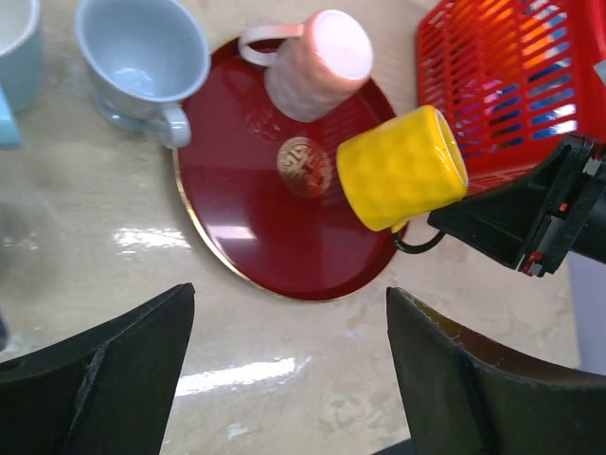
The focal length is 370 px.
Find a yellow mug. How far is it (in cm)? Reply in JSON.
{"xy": [401, 170], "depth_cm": 28.7}
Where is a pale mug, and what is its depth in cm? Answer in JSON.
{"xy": [323, 63], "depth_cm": 34.0}
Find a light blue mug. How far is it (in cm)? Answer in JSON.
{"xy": [17, 76], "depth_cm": 22.1}
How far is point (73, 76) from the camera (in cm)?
31.2
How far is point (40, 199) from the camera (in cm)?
28.9
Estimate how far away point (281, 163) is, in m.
0.407
